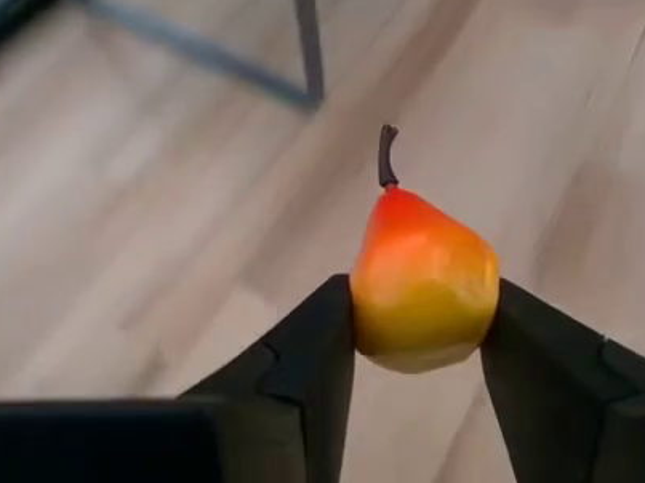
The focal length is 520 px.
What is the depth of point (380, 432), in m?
0.243
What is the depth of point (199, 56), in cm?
35.6
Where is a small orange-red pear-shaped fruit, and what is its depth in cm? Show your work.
Position in the image: (424, 272)
Edges: (364, 242), (497, 270)
Size in pixels = sqrt((497 - 364)**2 + (270 - 242)**2) = 136 px
True size ~ 2.5 cm
Depth = focal length * true size / size in pixels = 520 * 2.5 / 136 = 9.6 cm
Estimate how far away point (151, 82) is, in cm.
34.8
